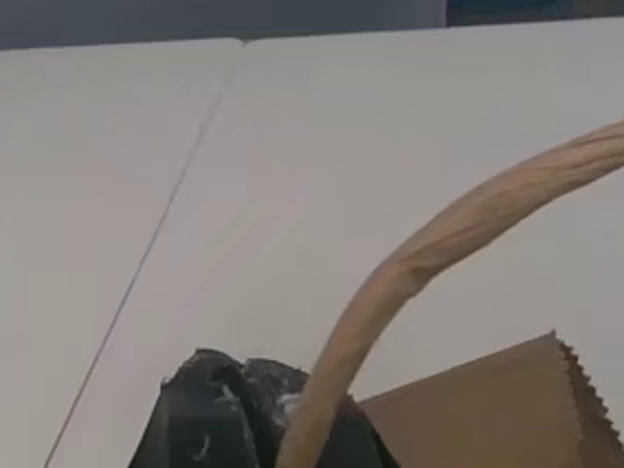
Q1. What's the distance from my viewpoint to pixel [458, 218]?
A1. 7 cm.

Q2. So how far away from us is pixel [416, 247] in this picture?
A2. 7 cm.

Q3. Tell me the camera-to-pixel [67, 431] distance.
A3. 36 cm.

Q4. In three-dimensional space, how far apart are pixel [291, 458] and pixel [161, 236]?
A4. 41 cm.

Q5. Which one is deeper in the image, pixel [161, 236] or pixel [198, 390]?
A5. Pixel [161, 236].

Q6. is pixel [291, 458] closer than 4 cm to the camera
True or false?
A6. False.

